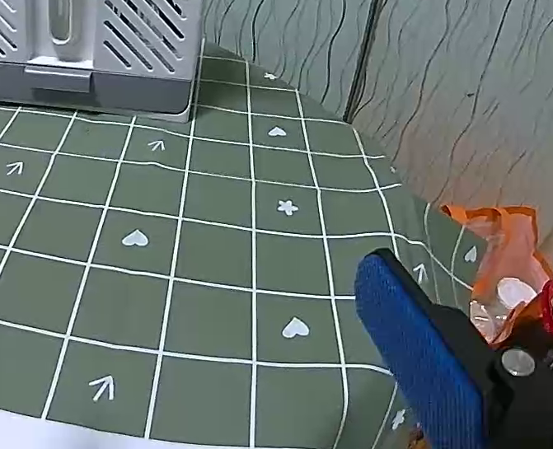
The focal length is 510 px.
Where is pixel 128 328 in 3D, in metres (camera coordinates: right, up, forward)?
(-0.075, -0.056, 0.255)

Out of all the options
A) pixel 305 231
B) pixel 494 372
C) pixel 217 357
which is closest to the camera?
pixel 494 372

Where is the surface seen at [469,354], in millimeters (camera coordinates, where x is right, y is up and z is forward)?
(36, -25, 87)

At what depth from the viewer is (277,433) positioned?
0.232 metres

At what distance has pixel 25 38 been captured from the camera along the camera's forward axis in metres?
0.332

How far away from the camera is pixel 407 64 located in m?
0.675

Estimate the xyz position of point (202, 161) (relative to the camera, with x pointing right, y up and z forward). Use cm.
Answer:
(-5.5, 4.6, 37.1)

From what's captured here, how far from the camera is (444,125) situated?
72.6cm

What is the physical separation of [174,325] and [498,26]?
597mm

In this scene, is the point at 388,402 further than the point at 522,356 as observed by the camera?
Yes

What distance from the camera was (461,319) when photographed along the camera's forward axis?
9.8cm

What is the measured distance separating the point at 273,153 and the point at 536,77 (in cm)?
48.8

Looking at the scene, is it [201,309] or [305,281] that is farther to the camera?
[305,281]

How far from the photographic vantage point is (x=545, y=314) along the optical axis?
52.4cm

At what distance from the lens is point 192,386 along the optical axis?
0.241 meters

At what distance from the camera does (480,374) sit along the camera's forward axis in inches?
3.24

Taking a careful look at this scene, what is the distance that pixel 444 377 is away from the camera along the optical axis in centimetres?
8.7

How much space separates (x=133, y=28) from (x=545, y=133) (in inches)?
25.48

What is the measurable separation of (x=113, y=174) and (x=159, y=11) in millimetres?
124

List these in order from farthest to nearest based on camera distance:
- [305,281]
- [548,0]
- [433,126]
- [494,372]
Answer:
[433,126] > [548,0] > [305,281] > [494,372]

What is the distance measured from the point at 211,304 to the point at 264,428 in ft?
0.263

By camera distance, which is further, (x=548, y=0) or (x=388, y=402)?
(x=548, y=0)

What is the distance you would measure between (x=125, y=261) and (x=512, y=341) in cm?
49.1
